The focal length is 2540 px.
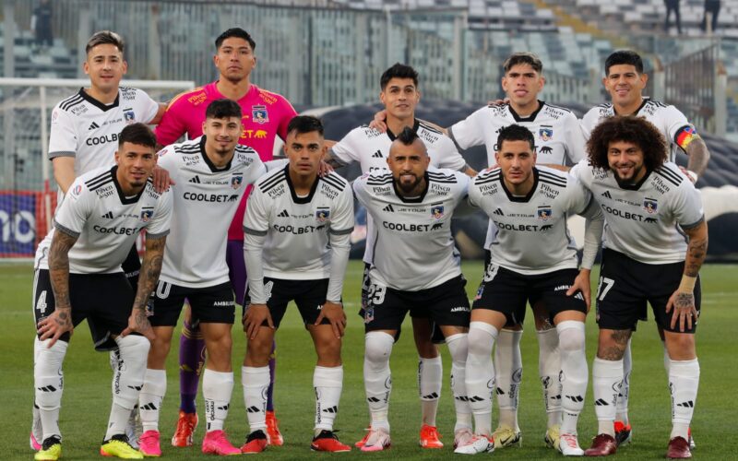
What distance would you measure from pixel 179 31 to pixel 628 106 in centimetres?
4555

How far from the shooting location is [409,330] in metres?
28.0

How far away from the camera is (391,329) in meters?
14.7

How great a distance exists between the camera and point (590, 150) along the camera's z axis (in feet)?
45.1

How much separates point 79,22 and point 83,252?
45899 mm

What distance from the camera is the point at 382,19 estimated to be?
2501 inches

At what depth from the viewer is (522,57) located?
15.2 metres

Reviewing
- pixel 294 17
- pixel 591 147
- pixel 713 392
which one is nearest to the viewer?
pixel 591 147

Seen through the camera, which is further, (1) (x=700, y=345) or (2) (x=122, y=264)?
(1) (x=700, y=345)

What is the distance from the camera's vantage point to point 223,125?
46.0 feet

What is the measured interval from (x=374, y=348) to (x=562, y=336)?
3.77 ft

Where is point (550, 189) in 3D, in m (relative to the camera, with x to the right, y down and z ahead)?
(1.00, -0.23, 14.09)

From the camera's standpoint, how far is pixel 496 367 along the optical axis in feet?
49.6

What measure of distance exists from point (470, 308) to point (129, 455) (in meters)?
2.42

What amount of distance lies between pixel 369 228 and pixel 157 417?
6.14 ft

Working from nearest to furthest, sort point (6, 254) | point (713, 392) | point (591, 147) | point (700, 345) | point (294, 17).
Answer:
1. point (591, 147)
2. point (713, 392)
3. point (700, 345)
4. point (6, 254)
5. point (294, 17)

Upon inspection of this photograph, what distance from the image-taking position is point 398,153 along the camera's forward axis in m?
14.2

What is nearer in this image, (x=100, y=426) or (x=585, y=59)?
(x=100, y=426)

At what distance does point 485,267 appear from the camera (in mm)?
14930

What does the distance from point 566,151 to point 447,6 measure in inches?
2175

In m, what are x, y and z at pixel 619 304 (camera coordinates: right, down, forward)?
(1.38, 0.41, 14.07)

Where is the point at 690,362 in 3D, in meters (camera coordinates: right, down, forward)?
(1.75, 0.72, 13.88)
